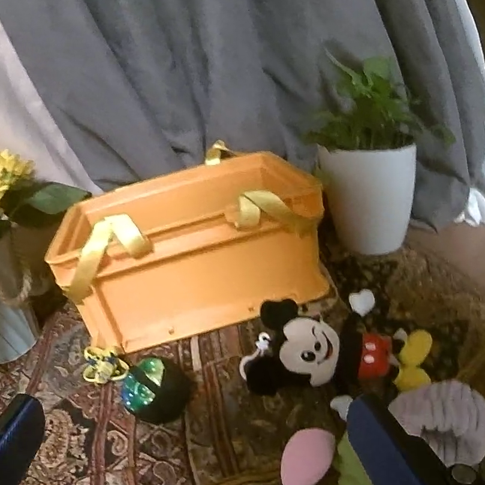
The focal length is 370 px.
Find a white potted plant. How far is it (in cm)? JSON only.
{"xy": [370, 183], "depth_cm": 41.1}
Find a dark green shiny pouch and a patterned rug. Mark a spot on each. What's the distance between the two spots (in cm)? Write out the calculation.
Dark green shiny pouch: pixel (155, 388), depth ≈ 30.5 cm
Patterned rug: pixel (139, 460), depth ≈ 30.2 cm
Gap across the image ≈ 7.0 cm
Depth gap = 30.5 - 30.2 = 0.3 cm
Total distance = √(gap across the image² + depth gap²) = √(7.0² + 0.3²) = 7.0 cm
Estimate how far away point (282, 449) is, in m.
0.279
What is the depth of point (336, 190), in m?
0.452
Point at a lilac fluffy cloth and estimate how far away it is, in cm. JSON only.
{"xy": [448, 418], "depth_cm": 20.2}
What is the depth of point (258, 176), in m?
0.505
